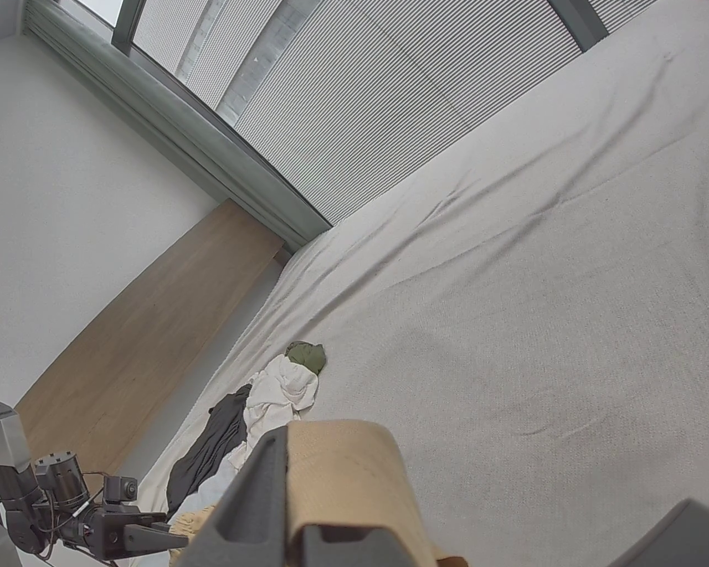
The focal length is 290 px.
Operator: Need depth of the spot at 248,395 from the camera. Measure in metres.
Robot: 0.560
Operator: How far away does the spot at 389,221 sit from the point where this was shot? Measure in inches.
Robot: 33.6
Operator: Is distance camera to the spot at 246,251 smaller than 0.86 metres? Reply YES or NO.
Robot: NO.
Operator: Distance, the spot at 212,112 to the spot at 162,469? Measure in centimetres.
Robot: 158.7
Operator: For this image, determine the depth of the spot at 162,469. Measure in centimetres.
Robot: 60.7
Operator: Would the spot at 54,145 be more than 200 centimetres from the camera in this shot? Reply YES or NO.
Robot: NO.
